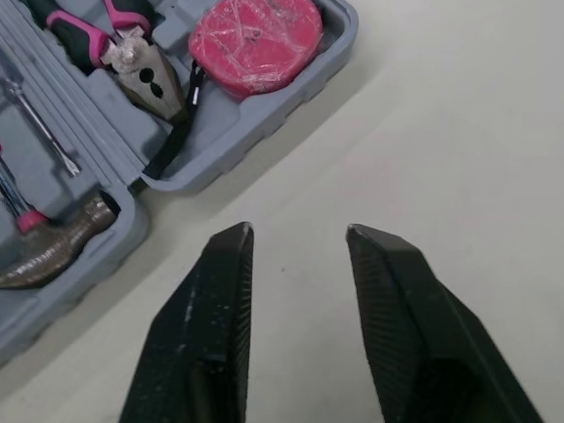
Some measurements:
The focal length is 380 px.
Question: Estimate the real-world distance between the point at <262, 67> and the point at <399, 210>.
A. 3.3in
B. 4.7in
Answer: A.

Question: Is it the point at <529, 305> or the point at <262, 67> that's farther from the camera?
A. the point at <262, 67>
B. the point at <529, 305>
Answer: A.

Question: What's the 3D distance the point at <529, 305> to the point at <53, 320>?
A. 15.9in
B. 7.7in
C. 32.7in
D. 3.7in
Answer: B.

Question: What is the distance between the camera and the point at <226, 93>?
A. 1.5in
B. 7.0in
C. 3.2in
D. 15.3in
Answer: B.

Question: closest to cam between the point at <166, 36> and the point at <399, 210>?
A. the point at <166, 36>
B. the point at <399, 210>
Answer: B.

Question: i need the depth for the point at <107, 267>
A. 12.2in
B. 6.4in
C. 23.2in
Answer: B.

